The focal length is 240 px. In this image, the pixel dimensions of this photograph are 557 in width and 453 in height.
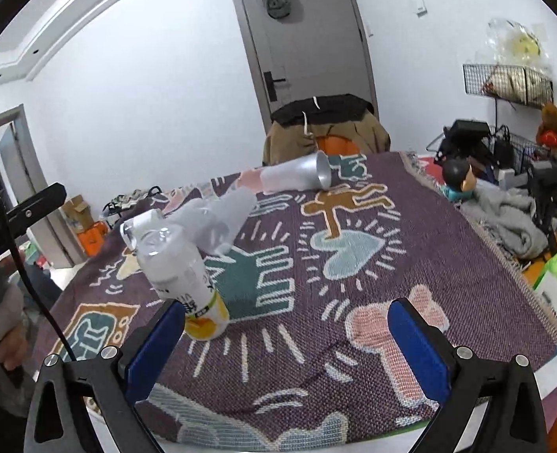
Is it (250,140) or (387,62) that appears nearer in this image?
(387,62)

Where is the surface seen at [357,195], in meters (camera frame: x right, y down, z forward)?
(0.156, -0.062, 0.458)

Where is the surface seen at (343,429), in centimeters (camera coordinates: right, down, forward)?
(5.1, 16.2, 13.9)

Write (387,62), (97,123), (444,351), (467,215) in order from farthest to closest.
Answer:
1. (97,123)
2. (387,62)
3. (467,215)
4. (444,351)

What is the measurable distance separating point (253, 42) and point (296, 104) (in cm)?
78.6

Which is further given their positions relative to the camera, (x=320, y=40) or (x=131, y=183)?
(x=131, y=183)

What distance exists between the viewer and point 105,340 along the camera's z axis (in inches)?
10.48

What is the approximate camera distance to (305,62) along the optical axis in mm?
1417

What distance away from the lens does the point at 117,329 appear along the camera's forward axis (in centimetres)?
28.3

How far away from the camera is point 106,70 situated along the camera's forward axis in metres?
1.340

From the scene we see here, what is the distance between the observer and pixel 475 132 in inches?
13.63

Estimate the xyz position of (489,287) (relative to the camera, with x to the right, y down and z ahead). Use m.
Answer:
(0.249, 0.071, 0.199)

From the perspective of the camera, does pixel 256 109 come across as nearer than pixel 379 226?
No

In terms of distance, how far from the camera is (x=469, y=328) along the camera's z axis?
174 millimetres

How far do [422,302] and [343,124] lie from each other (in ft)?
3.157

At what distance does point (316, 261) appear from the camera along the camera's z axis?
33.0 cm

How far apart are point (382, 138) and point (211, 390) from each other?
1.071m

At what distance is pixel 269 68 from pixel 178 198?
1.335 meters

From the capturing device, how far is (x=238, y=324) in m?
0.264

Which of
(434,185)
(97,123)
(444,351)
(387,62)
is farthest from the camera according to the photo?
(97,123)

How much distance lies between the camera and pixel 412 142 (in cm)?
119.2

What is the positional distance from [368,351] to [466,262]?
18.0cm

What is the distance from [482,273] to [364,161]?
40.6 centimetres
